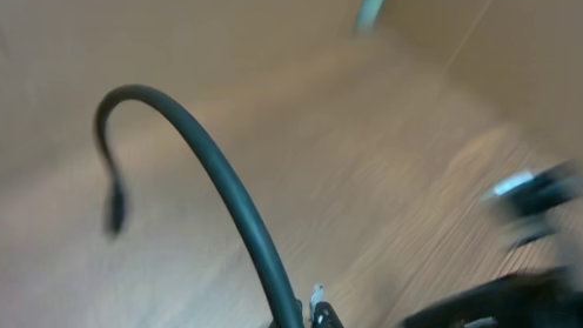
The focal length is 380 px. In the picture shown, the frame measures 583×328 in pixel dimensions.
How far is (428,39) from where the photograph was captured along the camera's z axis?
33.85 inches

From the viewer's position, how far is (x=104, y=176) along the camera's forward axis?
541mm

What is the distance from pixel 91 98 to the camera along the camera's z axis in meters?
0.517

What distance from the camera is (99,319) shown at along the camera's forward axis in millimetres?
429

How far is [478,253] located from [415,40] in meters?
0.521

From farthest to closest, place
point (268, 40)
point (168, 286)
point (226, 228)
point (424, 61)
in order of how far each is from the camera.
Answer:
1. point (424, 61)
2. point (268, 40)
3. point (226, 228)
4. point (168, 286)

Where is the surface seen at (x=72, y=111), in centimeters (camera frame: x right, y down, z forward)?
(-28.2, -6.8, 50.8)

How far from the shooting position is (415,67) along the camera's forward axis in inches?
34.37

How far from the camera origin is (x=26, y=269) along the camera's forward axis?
0.447 metres

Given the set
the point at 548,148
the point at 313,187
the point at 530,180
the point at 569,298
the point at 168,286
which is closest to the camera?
the point at 569,298

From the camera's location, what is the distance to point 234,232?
0.528 metres

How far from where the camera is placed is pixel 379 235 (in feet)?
1.879

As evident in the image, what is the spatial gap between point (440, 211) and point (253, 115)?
358 millimetres

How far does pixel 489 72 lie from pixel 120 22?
2.308 feet

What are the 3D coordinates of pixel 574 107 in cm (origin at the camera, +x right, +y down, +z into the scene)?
(54.9, -11.0, 71.2)

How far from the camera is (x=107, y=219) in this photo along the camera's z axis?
505mm

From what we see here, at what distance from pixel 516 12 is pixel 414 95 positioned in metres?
0.238

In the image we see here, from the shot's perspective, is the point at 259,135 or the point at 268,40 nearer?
the point at 259,135

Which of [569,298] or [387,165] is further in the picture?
[387,165]

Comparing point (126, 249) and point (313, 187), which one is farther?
point (313, 187)

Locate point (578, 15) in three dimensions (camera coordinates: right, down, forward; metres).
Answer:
(0.497, -0.256, 0.640)

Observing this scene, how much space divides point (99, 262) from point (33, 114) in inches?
7.65

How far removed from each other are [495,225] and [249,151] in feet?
1.431
